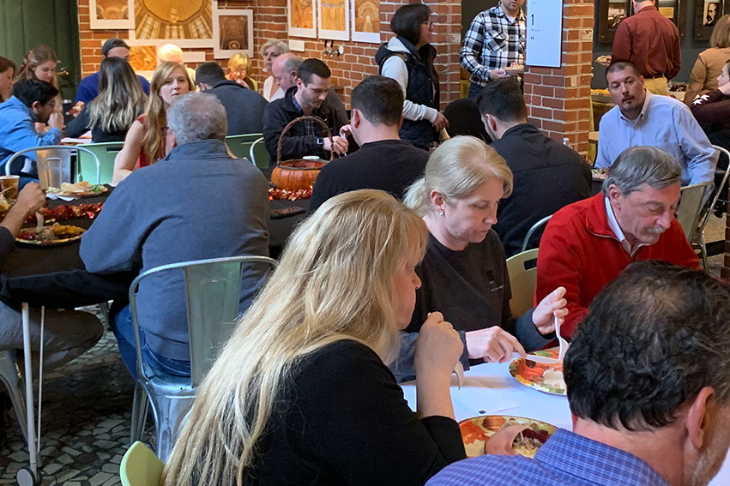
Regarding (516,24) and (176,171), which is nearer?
(176,171)

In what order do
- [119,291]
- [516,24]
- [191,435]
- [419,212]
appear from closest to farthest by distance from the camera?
[191,435] → [419,212] → [119,291] → [516,24]

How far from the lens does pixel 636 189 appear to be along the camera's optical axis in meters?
2.76

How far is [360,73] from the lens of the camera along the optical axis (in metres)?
8.73

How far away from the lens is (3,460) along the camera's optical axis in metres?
3.97

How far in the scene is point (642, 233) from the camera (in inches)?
112

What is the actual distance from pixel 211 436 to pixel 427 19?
17.1 ft

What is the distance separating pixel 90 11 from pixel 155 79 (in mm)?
4453

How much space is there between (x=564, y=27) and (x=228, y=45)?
15.7 ft

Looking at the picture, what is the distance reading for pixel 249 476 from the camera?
1654mm

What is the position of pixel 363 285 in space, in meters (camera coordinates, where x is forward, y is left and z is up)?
(1.77, 0.00, -0.08)

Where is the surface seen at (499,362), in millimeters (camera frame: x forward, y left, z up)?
(2498, -362, -319)

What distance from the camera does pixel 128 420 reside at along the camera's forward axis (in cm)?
434

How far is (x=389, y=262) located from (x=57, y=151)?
13.0 feet

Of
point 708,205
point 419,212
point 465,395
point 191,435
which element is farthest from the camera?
point 708,205

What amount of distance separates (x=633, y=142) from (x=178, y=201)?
9.60 ft

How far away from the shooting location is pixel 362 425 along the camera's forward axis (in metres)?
1.61

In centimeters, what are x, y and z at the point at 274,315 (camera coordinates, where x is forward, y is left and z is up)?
(176, 17, -13)

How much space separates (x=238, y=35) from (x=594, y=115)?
3.92 m

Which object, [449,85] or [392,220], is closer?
[392,220]

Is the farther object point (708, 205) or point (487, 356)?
point (708, 205)

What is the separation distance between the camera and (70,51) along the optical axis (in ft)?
31.2

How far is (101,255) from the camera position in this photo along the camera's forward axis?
348cm
